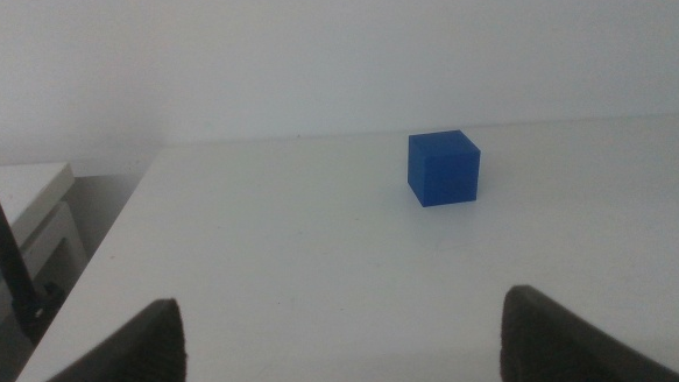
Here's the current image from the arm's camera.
Q1. Between the point at (135,62) and the point at (179,84), how far is it?
1) 14.2 centimeters
2) 7.2 centimeters
3) 10.1 centimeters
4) 5.1 centimeters
A1. 4

Q2. How far off is the white shelf at (27,209) from whoever took this picture?
1) 105.1 centimeters
2) 52.9 centimeters
A2. 2

Q3. How much farther from the viewer is the point at (135,62) than the blue cube at (443,167)?
1) 10.8 centimeters
2) 6.3 centimeters
A3. 1

Q4. So how much further back is the point at (424,199) than the point at (255,331), then?
1) 12.8 centimeters
2) 6.0 centimeters
A4. 1

Q5. I want to know how far the point at (179,84) is from the camera.
1) 35.0 centimeters
2) 58.9 centimeters
A5. 2

Q6. Could you estimate how far the point at (115,35) is from the camera?
1) 104.8 centimeters
2) 56.1 centimeters
A6. 2

Q7. distance camera the point at (249,184)
1) 118.7 centimeters
2) 79.9 centimeters
3) 53.8 centimeters
A7. 3

Q8. what's the real distance the blue cube at (443,167) to the white shelf at (27,209)
1) 41.3 centimeters
2) 24.4 centimeters
A8. 1

